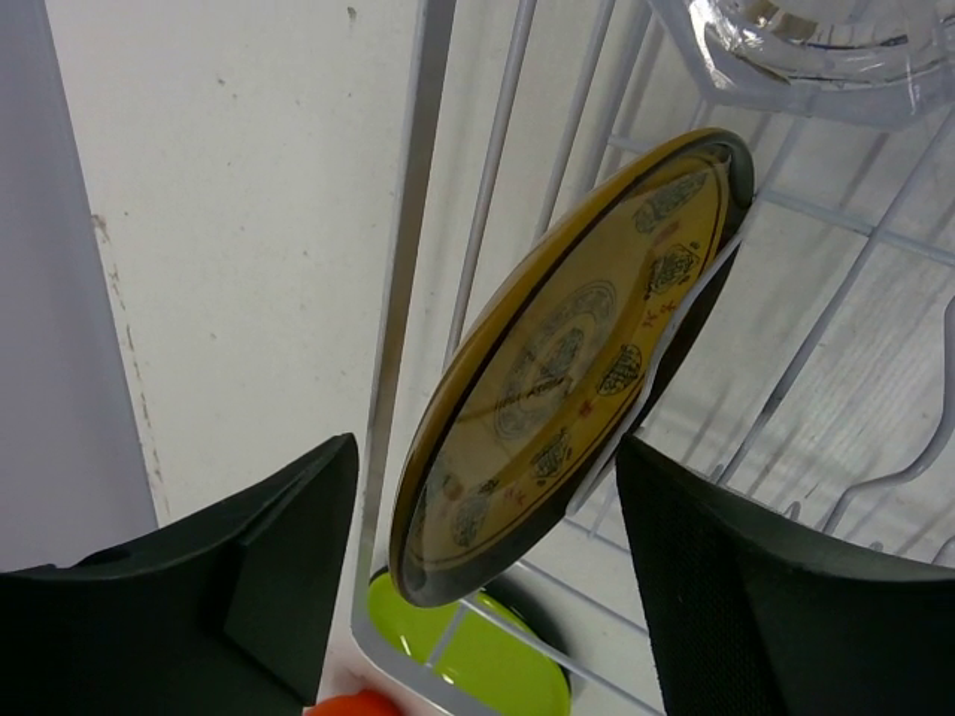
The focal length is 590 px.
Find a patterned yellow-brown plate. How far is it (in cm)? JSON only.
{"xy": [542, 381], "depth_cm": 16.8}
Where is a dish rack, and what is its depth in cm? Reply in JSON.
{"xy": [813, 388], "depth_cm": 21.5}
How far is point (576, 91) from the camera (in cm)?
20.2
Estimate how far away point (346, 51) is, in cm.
23.2
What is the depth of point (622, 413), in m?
0.23
